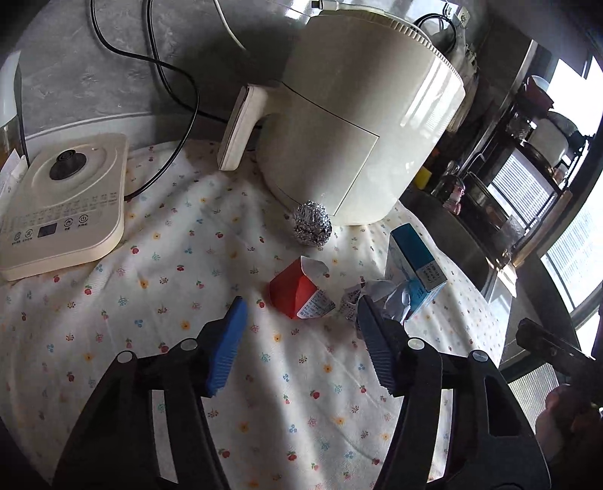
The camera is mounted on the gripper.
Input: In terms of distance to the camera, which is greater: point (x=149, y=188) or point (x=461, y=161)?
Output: point (x=461, y=161)
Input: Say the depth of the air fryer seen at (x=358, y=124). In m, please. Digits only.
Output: 0.195
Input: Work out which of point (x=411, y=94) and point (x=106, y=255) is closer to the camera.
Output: point (x=106, y=255)
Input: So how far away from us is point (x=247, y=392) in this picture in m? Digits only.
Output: 0.135
